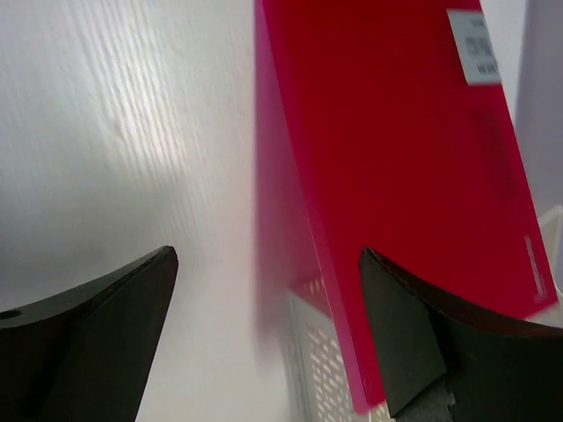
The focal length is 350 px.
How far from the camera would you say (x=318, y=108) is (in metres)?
0.236

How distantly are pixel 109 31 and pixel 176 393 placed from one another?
251mm

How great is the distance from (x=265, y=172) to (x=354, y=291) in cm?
10.9

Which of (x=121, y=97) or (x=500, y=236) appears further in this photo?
(x=500, y=236)

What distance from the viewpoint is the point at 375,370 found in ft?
0.761

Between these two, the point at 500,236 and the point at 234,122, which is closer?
the point at 234,122

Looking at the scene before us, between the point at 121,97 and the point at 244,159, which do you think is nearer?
the point at 121,97

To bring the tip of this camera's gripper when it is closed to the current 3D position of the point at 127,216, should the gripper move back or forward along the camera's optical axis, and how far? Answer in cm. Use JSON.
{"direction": "forward", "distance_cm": 6.6}

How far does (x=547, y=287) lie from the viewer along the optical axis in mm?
322

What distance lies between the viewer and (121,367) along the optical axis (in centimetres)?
10.0

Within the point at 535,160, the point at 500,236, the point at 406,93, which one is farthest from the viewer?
the point at 535,160

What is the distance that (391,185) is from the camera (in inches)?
10.18

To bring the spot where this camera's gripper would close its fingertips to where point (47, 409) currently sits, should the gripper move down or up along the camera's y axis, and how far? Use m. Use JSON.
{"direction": "down", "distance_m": 0.024}

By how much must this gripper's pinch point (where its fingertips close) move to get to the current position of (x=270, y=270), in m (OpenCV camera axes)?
(-0.003, 0.029, 0.138)

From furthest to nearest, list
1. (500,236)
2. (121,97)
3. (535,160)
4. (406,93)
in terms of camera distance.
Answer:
1. (535,160)
2. (500,236)
3. (406,93)
4. (121,97)

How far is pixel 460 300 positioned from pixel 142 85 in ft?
0.656

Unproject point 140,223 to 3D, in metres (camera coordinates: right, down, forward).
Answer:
(-0.091, 0.005, 0.221)

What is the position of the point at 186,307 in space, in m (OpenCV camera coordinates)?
(-0.070, 0.067, 0.252)

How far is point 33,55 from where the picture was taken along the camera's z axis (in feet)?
0.569

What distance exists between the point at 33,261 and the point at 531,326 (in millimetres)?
228

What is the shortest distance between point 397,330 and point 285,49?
19.5 centimetres

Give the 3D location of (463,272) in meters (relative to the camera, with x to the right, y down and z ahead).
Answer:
(0.149, 0.047, 0.282)

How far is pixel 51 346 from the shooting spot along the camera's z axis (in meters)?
0.069

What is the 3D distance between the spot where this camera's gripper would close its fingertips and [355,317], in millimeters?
111

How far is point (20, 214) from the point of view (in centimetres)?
18.5

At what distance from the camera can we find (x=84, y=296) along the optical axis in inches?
3.51

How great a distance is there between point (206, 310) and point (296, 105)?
0.538ft
